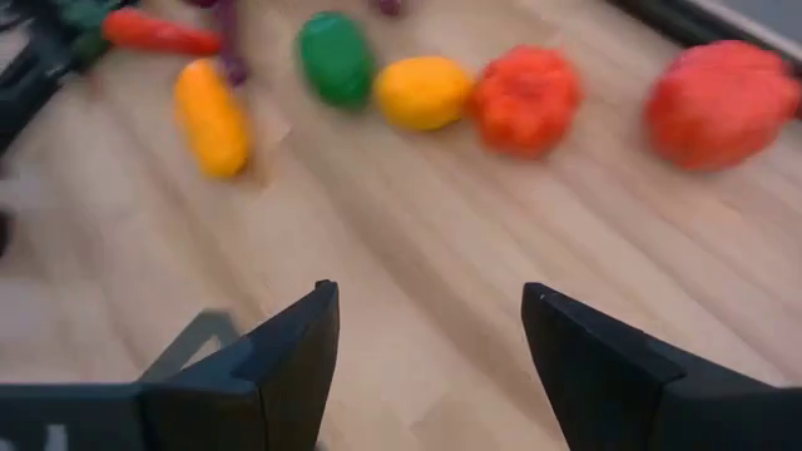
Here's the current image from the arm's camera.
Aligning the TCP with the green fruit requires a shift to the left.
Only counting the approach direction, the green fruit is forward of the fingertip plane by 25.4 centimeters.
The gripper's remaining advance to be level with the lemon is 22.1 centimeters.
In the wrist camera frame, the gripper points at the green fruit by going up.
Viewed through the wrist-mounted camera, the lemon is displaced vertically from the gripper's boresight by 4.5 centimeters up.
